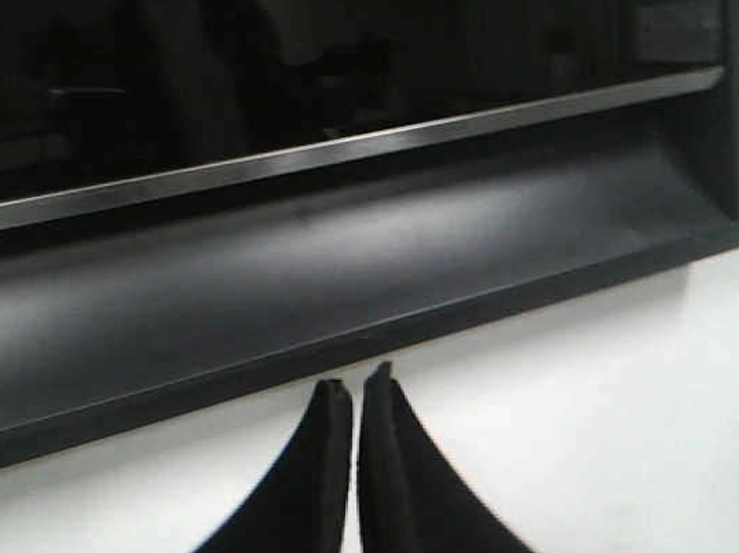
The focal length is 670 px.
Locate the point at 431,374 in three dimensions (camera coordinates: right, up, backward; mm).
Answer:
(46, -73, -511)

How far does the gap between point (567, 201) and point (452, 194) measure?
0.085m

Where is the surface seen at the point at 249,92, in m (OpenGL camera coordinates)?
(-0.065, 0.099, -0.359)

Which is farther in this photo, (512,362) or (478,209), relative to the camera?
(512,362)

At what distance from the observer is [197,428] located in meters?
0.459

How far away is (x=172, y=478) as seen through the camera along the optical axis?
1.495 feet

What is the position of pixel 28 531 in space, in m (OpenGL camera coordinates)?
(-0.211, -0.157, -0.427)

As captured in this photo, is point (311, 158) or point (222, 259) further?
point (222, 259)

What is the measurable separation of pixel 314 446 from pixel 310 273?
32.8cm

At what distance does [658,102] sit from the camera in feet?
1.624

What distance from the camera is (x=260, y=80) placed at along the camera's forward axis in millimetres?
361

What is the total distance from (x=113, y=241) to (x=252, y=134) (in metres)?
0.104

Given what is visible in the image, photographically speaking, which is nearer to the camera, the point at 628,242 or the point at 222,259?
the point at 222,259

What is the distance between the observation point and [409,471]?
79 millimetres

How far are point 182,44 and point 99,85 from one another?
1.85 inches

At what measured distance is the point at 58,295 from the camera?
37.4cm

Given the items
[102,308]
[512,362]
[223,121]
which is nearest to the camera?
[223,121]

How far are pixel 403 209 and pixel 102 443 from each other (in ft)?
0.804

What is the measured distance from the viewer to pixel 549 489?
55.9cm

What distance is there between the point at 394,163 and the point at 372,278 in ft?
0.258

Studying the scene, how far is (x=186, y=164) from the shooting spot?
344 mm

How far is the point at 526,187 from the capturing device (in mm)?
464

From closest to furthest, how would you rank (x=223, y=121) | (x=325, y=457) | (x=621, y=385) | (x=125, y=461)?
(x=325, y=457), (x=223, y=121), (x=125, y=461), (x=621, y=385)
